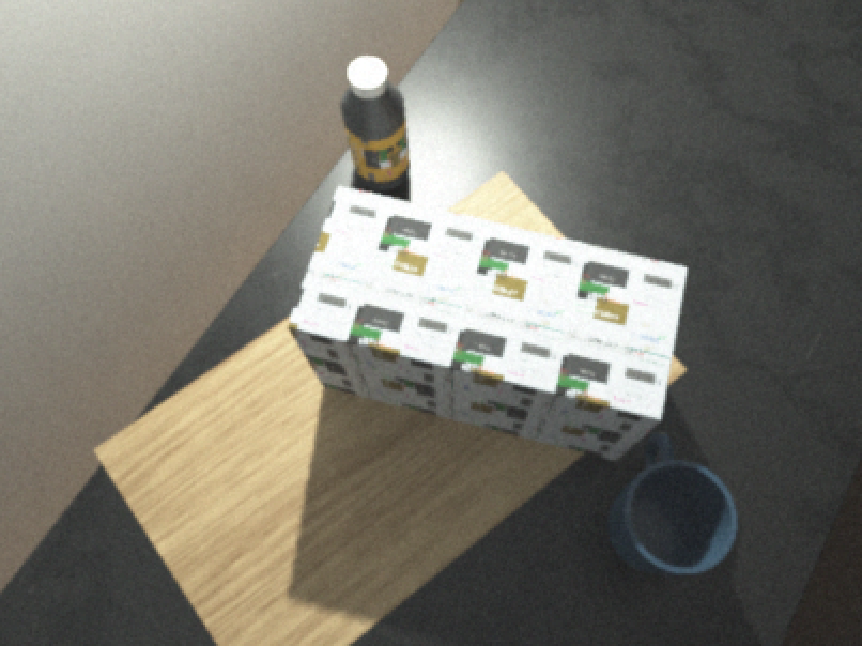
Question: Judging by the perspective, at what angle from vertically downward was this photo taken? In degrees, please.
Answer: 22

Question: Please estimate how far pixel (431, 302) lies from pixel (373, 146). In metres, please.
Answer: 0.201

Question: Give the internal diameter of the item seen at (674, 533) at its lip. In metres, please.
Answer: 0.073

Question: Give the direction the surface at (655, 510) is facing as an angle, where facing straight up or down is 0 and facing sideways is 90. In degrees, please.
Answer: 0

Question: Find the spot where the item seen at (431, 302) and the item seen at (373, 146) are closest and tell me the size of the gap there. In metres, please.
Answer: 0.087

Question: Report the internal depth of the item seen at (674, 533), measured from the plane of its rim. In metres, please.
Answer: 0.079

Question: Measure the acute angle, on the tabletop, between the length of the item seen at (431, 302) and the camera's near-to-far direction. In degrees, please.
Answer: 70

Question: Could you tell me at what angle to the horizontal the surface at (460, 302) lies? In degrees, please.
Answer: 0

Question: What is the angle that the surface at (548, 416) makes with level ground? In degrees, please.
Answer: 90

